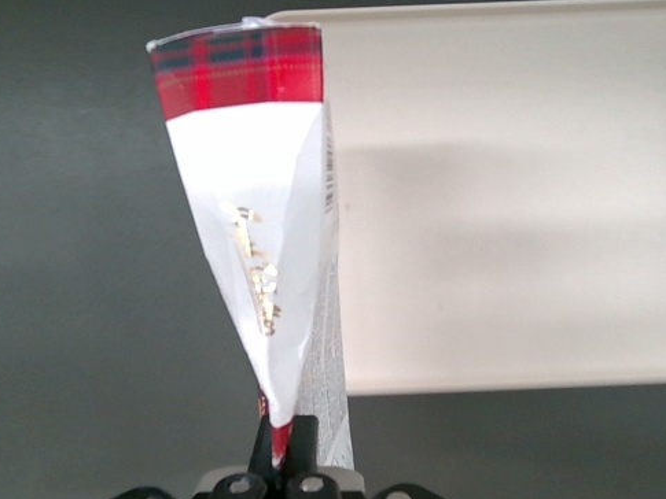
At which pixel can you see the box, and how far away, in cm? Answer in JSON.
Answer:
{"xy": [254, 206], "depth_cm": 12.7}

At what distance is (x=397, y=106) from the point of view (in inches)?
14.45

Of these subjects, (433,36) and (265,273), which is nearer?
(265,273)

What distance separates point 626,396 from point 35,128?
1.561 ft

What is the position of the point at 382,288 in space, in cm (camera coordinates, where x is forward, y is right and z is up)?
(38.7, 3.6, -2.9)

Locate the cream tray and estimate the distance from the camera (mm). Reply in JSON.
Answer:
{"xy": [540, 193], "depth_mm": 377}

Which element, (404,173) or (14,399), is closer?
(404,173)

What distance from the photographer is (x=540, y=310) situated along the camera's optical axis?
390 mm

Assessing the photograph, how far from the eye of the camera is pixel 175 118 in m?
0.129

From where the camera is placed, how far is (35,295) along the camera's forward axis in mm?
387

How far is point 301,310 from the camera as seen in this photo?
132 mm

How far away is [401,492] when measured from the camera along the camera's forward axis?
10.7 cm

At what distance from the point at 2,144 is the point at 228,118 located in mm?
323

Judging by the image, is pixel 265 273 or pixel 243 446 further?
pixel 243 446

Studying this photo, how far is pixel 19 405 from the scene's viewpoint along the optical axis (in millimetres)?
401

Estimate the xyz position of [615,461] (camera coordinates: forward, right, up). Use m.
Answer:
(0.412, 0.221, -0.166)

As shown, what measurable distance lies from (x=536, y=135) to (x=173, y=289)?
0.279 meters

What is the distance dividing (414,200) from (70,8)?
26.5 centimetres

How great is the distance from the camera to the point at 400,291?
15.23 inches
